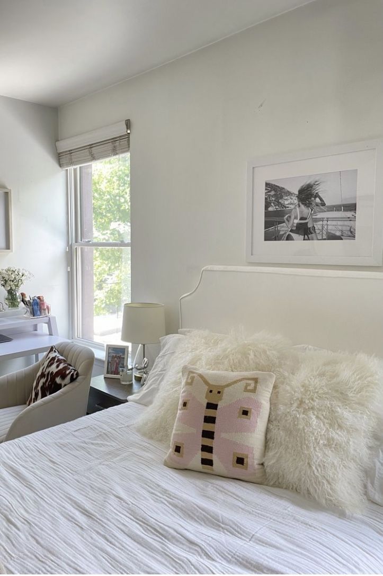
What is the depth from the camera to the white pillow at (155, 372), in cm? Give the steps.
Edge pixels: (177, 333), (137, 403)
True span across the view ≈ 42.8 cm
Span in pixels = √((177 - 137)² + (403 - 333)²) = 81 px
Focal length ≈ 420 px
Depth = focal length · true span / span in pixels = 420 · 42.8 / 81 = 221.9 cm
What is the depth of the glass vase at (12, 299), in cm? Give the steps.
Edge pixels: (11, 288), (11, 308)
True span across the view ≈ 15.1 cm
Span in pixels = 308 - 288 = 20 px
Depth = focal length · true span / span in pixels = 420 · 15.1 / 20 = 317.1 cm
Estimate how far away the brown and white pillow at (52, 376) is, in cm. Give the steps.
Edge pixels: (27, 405), (70, 364)
True span across the view ≈ 34.1 cm
Span in pixels = √((70 - 27)² + (405 - 364)²) = 59 px
Depth = focal length · true span / span in pixels = 420 · 34.1 / 59 = 242.7 cm
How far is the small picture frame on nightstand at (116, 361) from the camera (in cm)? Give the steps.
Edge pixels: (116, 344), (116, 378)
True span across the view ≈ 22.8 cm
Span in pixels = 378 - 344 = 34 px
Depth = focal length · true span / span in pixels = 420 · 22.8 / 34 = 281.6 cm
